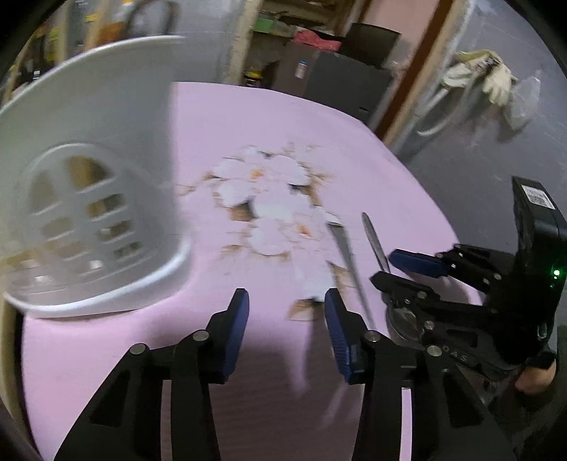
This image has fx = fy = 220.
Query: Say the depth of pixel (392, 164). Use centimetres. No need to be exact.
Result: 32 cm, roughly.
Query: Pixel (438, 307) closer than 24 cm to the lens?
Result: yes
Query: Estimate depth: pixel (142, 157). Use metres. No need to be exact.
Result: 0.06 m or so.
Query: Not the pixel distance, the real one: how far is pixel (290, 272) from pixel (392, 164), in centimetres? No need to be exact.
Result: Roughly 29 cm.
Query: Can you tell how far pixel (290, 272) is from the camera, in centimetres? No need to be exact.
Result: Depth: 15 cm.
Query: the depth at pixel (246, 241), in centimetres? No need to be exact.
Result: Close to 16 cm.
